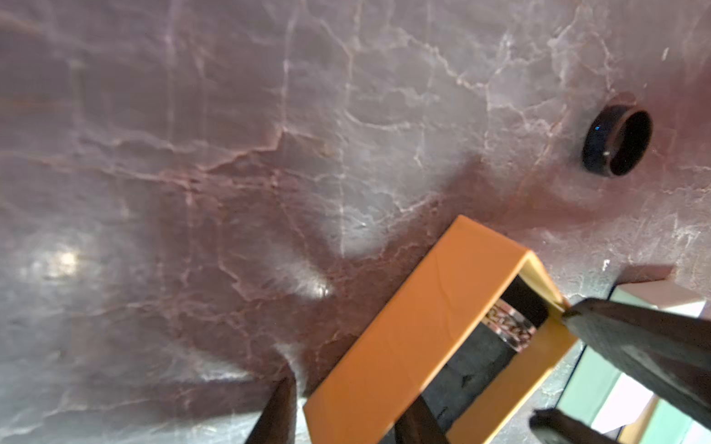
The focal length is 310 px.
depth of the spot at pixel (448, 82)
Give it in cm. ~8.0 centimetres
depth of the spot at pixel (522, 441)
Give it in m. ~0.175 metres
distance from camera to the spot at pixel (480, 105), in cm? ~8.7 centimetres
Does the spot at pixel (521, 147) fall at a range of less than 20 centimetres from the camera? yes
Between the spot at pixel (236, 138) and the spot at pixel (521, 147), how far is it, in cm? ~8.5 centimetres
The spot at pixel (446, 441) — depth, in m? ~0.070 metres
